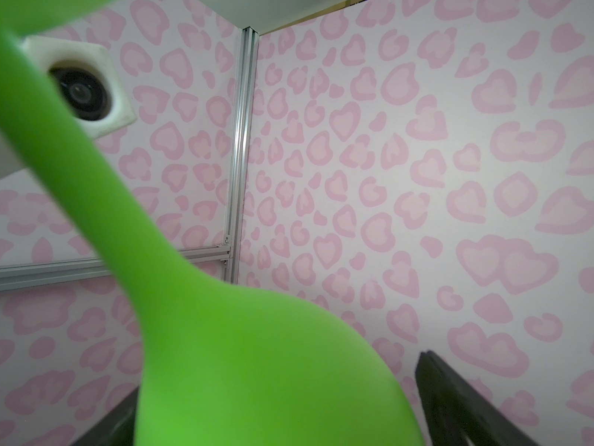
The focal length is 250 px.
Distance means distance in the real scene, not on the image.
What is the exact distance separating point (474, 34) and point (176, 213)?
667 millimetres

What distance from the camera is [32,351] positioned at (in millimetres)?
446

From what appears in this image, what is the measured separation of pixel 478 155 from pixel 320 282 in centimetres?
37.1

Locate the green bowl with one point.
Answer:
[236,347]

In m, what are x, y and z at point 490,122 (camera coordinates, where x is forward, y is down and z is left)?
(0.386, -0.147, -0.304)

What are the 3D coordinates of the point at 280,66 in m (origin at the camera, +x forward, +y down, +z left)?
(0.636, -0.371, 0.042)

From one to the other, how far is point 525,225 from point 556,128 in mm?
132

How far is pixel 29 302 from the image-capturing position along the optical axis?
434 millimetres

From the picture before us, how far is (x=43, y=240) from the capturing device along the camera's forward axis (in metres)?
0.436

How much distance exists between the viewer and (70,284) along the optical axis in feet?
1.549

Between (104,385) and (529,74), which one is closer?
(529,74)

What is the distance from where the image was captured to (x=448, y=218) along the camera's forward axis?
0.419 metres

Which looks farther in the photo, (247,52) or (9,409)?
(247,52)

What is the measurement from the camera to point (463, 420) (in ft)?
0.218

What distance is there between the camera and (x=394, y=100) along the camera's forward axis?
1.555ft

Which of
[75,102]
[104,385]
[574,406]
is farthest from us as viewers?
[104,385]

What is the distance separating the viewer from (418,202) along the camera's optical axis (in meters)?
0.448

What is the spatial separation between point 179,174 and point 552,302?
2.353ft
